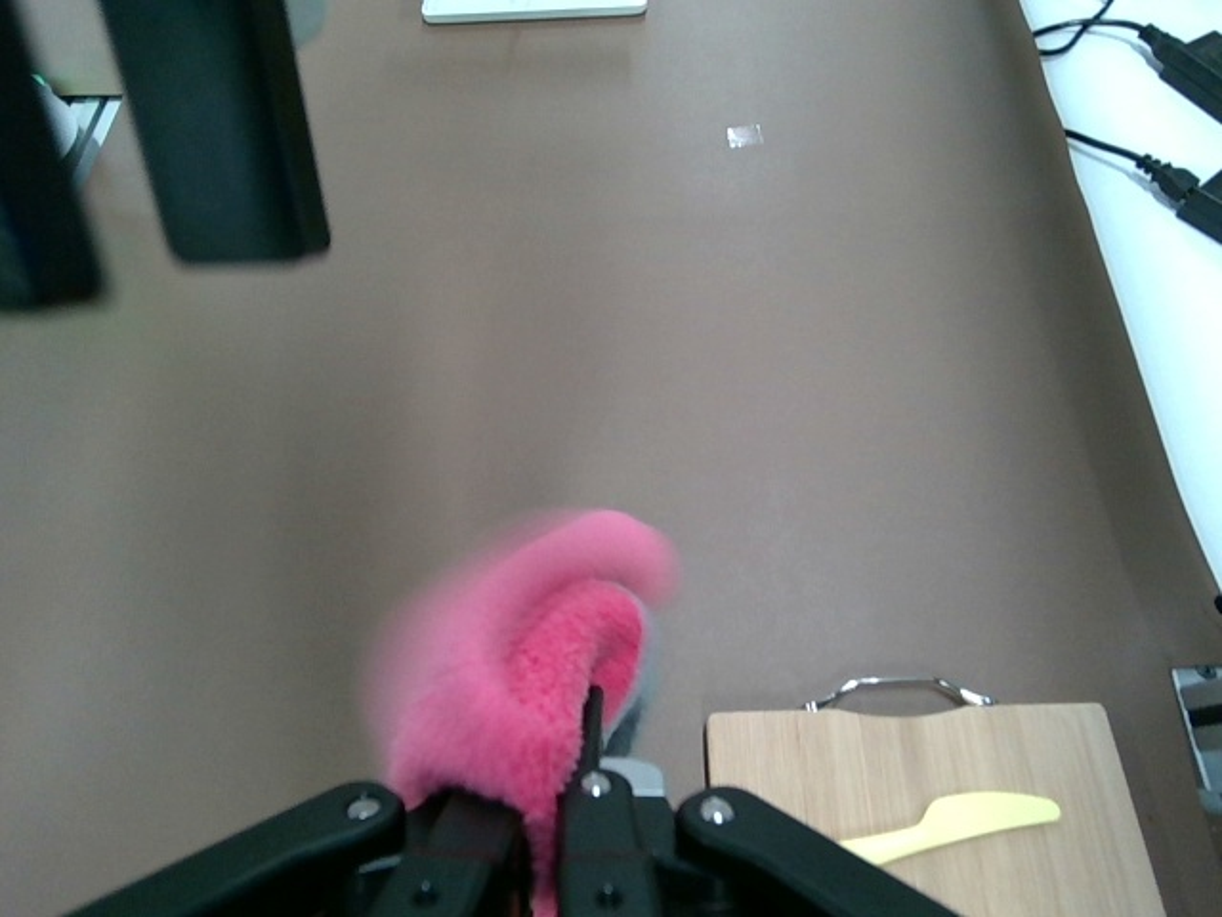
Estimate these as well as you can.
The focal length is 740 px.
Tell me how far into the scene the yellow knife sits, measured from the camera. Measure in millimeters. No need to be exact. 415 mm, roughly.
